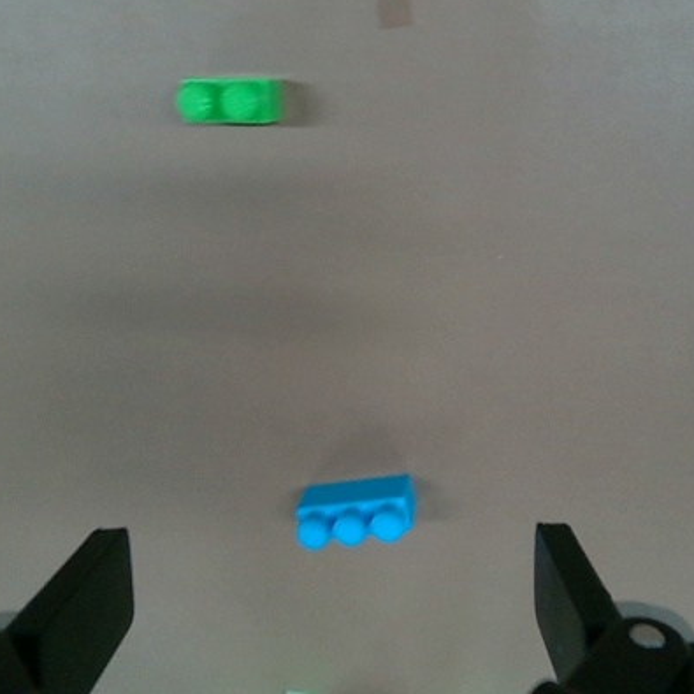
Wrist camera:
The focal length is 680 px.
- If you measured the blue three-stud brick with a tape, what would you get along its longest side in inches? Leave out the unit.
= 3.9
- Tell me the width of the blue three-stud brick in the real world. (in inches) Leave out the unit.
= 2.2
- How far back from the lens is the blue three-stud brick in inches? Leave out the unit.
= 22.0
